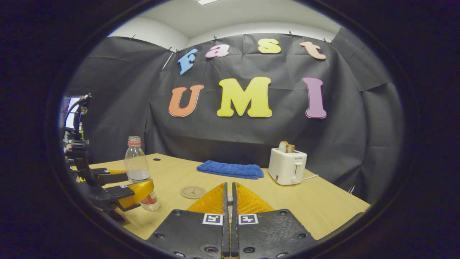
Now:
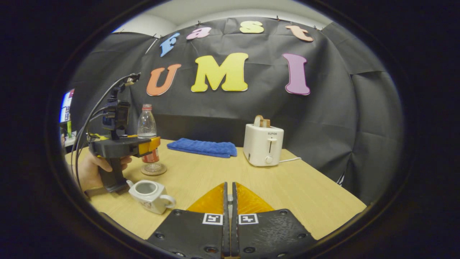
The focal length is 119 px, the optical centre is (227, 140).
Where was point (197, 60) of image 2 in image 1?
[221, 83]
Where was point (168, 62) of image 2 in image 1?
[189, 81]
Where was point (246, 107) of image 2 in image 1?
[271, 132]
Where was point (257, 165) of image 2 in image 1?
[284, 184]
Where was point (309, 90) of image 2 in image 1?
[326, 113]
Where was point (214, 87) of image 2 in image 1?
[240, 113]
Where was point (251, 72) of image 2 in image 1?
[274, 98]
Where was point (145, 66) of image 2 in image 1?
[164, 83]
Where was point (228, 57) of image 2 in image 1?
[251, 81]
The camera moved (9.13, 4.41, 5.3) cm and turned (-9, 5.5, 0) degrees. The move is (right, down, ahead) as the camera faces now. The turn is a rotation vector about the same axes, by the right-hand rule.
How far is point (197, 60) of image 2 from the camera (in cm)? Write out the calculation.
In image 1: (221, 83)
Lens distortion: too large to triangulate
Depth by eye ≈ 62.5 cm
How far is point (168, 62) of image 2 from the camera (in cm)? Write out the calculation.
In image 1: (189, 81)
Lens distortion: too large to triangulate
Depth by eye ≈ 65.1 cm
